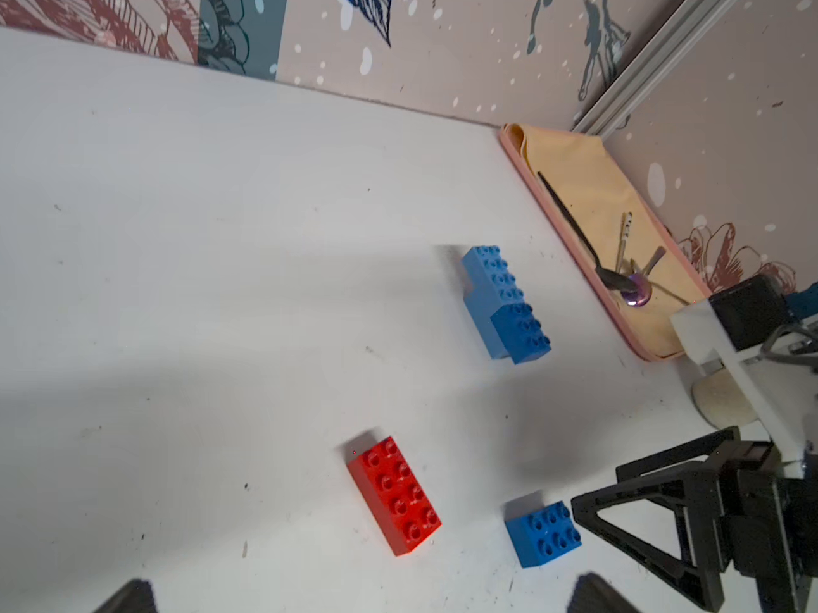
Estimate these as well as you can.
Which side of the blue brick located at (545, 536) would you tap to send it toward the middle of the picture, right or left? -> right
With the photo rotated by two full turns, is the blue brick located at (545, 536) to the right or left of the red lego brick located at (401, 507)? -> right
